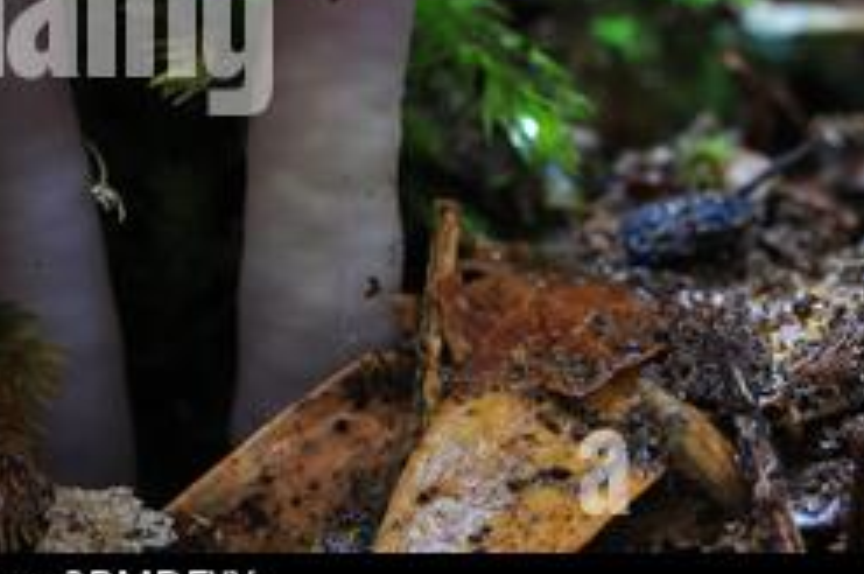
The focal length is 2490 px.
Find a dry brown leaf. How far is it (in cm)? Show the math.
Pixel: (505, 481)
Edge pixels: (393, 498), (655, 463)
Size in the image = √((655 - 393)² + (498 - 463)²) = 264 px
True size ≈ 1.7 cm
Distance = focal length · true size / size in the image = 2490 · 1.7 / 264 = 16.0 cm
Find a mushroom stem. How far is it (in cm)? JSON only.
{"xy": [29, 152], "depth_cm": 18.1}
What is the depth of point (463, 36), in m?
0.20
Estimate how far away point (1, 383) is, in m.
0.17
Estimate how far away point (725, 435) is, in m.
0.17
